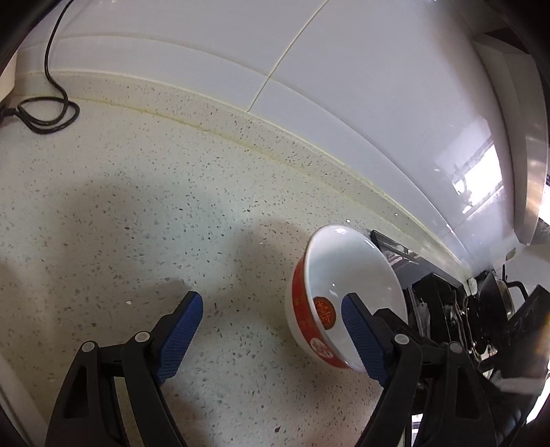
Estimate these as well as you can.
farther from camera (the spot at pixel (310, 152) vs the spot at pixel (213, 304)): the spot at pixel (310, 152)
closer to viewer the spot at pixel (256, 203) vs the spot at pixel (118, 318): the spot at pixel (118, 318)
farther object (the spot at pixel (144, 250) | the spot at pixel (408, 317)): the spot at pixel (408, 317)
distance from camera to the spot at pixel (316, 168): 0.289m
